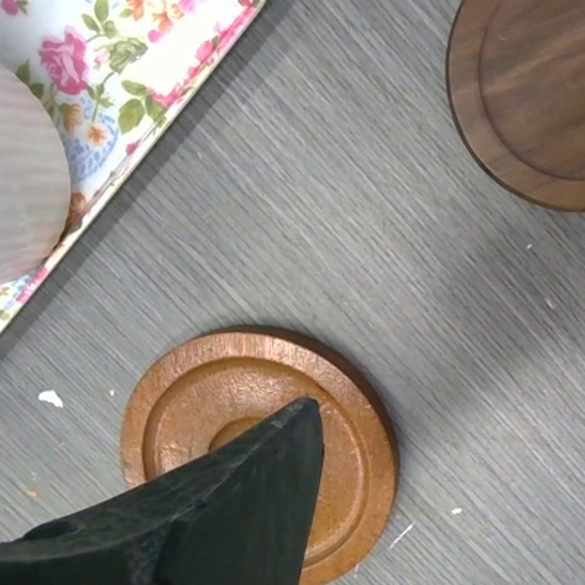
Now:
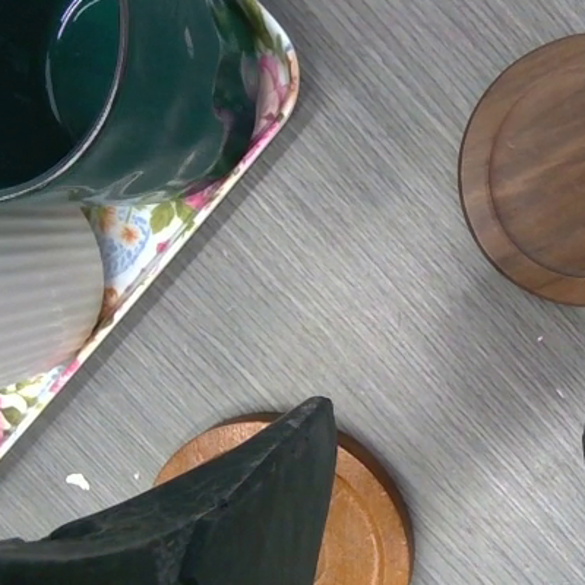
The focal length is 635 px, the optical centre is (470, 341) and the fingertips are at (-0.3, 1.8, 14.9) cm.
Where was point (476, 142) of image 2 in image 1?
[465, 34]
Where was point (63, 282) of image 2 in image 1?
[24, 186]
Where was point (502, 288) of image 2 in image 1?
[490, 193]
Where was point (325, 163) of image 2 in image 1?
[305, 58]
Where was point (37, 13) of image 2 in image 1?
out of view
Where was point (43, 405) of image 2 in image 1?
[9, 317]
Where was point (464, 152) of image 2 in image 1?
[452, 46]
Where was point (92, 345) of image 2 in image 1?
[60, 253]
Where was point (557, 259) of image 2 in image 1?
[549, 161]
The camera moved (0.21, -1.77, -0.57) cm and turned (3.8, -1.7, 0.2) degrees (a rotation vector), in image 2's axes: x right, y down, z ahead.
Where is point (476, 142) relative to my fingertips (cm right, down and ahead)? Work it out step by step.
Match in image 1: (465, 34)
Lens distortion: small
Without the rotation = (465, 34) rotated by (-3.8, 1.7, -0.2) degrees = (483, 84)
Parallax in y = 84 − 142 = -58 px
Pixels from centre = 84 − 341 = -257 px
Depth = (focal length × move down − pixels from centre × move ahead) / parallax = (635 × (-1.77) − (-257) × (-0.57)) / (-58) = (-1123.95 − 146.49) / (-58) = -1270.44 / (-58) = 21.9 cm
Right of the camera = (x − centre x) × depth / focal length = (476 − 470) × 21.9 / 635 = 0.2 cm
Down from the camera = (y − centre y) × depth / focal length = (142 − 341) × 21.9 / 635 = -6.9 cm
From the fingertips = (right, down, depth) − fingertips = (0.2, -6.9, 21.9) − (-0.3, 1.8, 14.9) = (0.5, -8.7, 7.0) cm
Between the fingers? no
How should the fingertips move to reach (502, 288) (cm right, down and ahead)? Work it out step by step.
Match in image 1: (490, 193)
Lens distortion: small
Without the rotation = (490, 193) rotated by (-3.8, 1.7, -0.2) degrees = (508, 237)
Parallax in y = 237 − 288 = -51 px
Pixels from centre = 237 − 341 = -104 px
Depth = (focal length × move down − pixels from centre × move ahead) / parallax = (635 × (-1.77) − (-104) × (-0.57)) / (-51) = (-1123.95 − 59.28) / (-51) = -1183.23 / (-51) = 23.2 cm
Right of the camera = (x − centre x) × depth / focal length = (502 − 470) × 23.2 / 635 = 1.2 cm
Down from the camera = (y − centre y) × depth / focal length = (288 − 341) × 23.2 / 635 = -1.9 cm
From the fingertips = (right, down, depth) − fingertips = (1.2, -1.9, 23.2) − (-0.3, 1.8, 14.9) = (1.5, -3.7, 8.3) cm
Between the fingers? no
